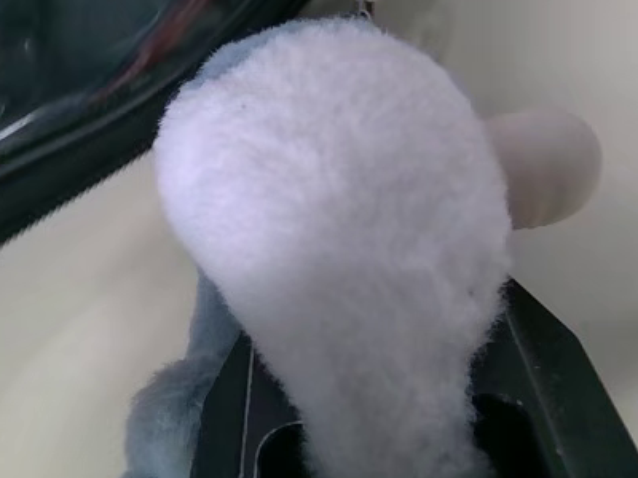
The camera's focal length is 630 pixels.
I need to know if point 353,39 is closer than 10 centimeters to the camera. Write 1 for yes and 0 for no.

1

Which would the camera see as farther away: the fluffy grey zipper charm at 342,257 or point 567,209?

point 567,209

